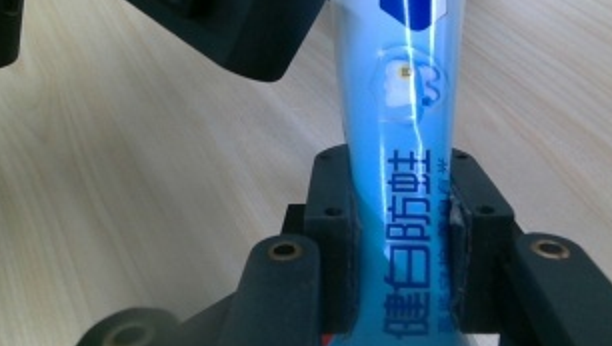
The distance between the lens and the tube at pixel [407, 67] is 81 mm.
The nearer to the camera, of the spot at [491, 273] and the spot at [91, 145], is the spot at [491, 273].
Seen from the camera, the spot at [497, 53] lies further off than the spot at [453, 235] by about 146 mm.
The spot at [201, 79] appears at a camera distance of 264 mm.
